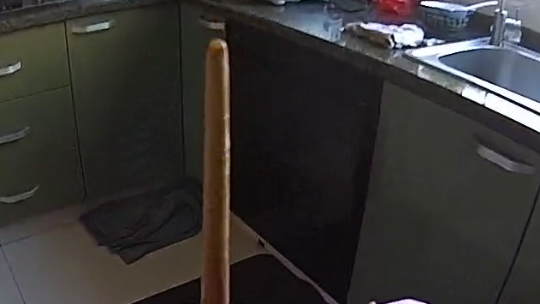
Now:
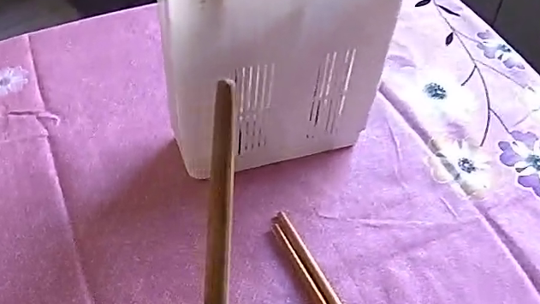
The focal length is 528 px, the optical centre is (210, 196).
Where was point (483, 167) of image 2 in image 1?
out of view
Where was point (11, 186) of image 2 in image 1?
out of view
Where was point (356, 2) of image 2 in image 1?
out of view
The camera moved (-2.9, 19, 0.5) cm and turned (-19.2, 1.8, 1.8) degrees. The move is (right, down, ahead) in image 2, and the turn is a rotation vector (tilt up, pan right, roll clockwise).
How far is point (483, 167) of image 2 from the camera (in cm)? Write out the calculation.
Same point in image 1: out of view, so can't triangulate
Depth ≈ 36.8 cm
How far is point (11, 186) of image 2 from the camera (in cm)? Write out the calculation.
Same point in image 1: out of view, so can't triangulate
Depth ≈ 36.0 cm
